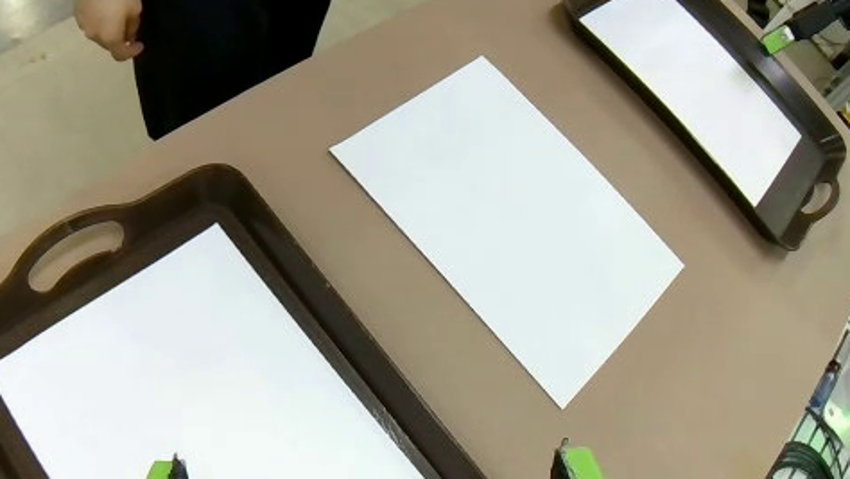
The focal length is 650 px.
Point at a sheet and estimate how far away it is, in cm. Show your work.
Position in the image: (520, 223)
Endpoints: (411, 101), (624, 339)
Size in the image = √((624 - 411)² + (339 - 101)²) = 319 px
True size ≈ 29.4 cm
Depth = focal length · true size / size in the image = 650 · 29.4 / 319 = 59.9 cm
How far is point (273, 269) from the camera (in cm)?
49.9
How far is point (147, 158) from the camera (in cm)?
52.2
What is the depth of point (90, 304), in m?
0.460
